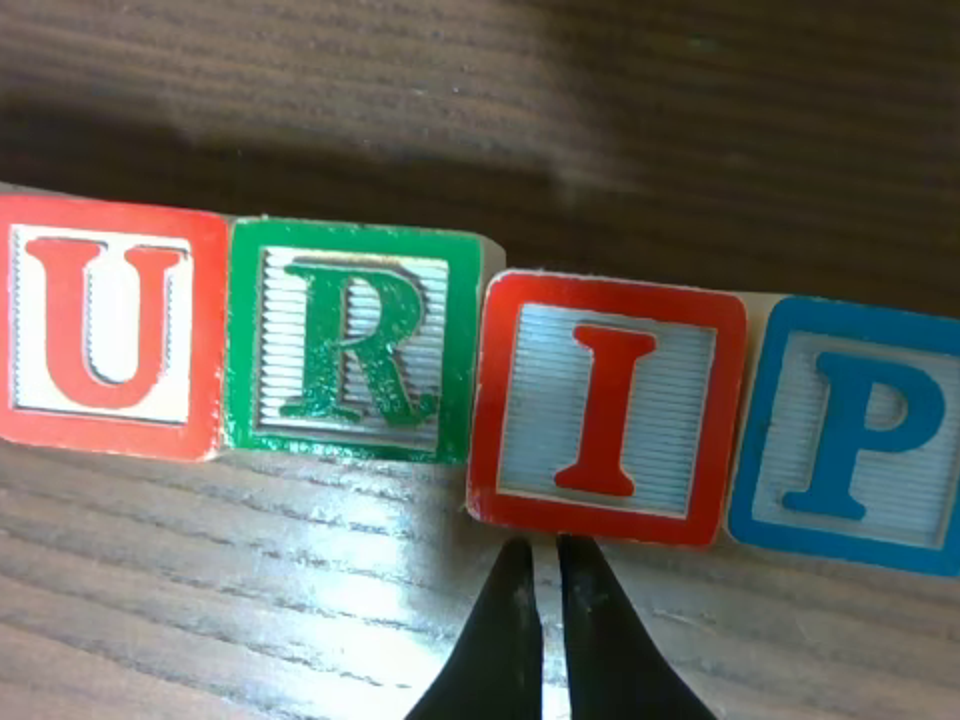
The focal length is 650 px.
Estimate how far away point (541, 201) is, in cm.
10.2
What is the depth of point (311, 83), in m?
0.102
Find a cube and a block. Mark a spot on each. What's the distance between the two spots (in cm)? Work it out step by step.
Cube: pixel (107, 271), depth ≈ 7.5 cm
Block: pixel (613, 353), depth ≈ 7.3 cm
Difference in the image plane ≈ 5.9 cm
Depth difference = 7.5 - 7.3 = 0.2 cm
Total distance = sqrt(difference in the image plane^2 + depth difference^2) = sqrt(5.9^2 + 0.2^2) = 5.9 cm
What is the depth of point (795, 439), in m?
0.074
